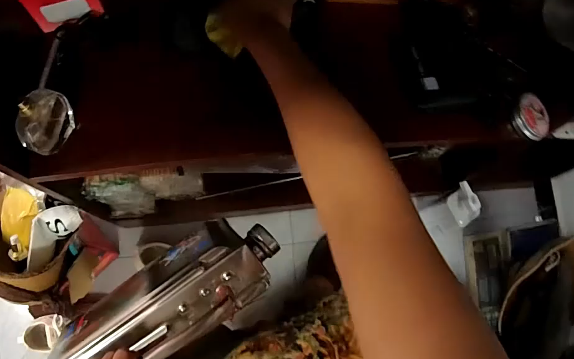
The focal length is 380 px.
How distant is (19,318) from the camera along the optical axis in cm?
78.6

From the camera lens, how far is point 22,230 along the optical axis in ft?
1.83

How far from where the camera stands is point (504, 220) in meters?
0.93

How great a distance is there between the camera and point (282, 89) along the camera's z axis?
1.242ft

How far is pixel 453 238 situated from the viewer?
889 millimetres

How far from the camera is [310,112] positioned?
1.130 feet

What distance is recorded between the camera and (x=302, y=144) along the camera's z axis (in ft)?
1.16

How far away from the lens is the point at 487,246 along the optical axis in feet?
2.92
